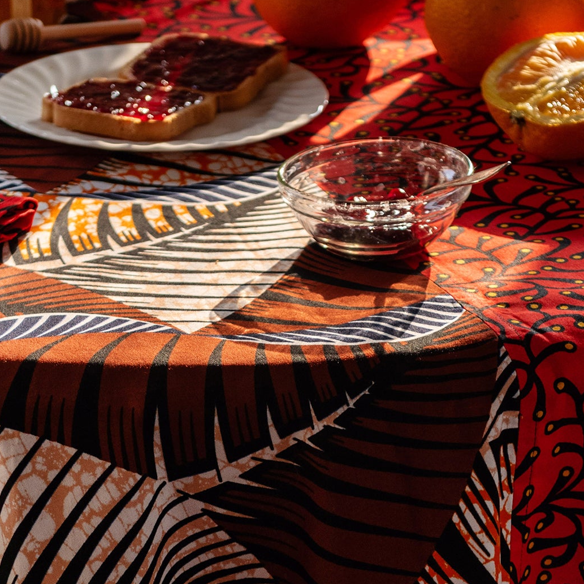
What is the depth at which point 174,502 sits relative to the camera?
0.70 meters

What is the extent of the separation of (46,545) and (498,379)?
8.6 inches

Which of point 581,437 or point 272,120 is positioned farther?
point 272,120

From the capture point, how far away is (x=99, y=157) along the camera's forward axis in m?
0.94

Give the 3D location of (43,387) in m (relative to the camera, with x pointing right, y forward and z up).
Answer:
(-0.11, 0.70, -0.04)

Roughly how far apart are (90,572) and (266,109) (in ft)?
1.21

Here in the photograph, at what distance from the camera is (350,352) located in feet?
2.29

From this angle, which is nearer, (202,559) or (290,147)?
(202,559)

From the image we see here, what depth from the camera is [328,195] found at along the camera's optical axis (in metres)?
0.80

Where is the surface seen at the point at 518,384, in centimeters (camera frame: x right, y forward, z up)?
(10, 70, -4)

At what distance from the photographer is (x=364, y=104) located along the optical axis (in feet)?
3.29

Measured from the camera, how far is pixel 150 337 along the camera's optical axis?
720mm

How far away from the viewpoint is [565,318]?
2.38 ft

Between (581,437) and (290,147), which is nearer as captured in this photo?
(581,437)

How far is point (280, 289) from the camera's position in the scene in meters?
0.77

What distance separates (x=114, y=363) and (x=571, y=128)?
321 millimetres

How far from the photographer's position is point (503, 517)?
0.71 metres

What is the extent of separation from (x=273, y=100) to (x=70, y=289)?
27 cm

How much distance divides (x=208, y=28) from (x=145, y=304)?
42cm

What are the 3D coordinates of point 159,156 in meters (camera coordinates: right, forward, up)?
(-0.08, 0.94, 0.08)

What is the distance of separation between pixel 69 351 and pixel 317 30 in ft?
1.41
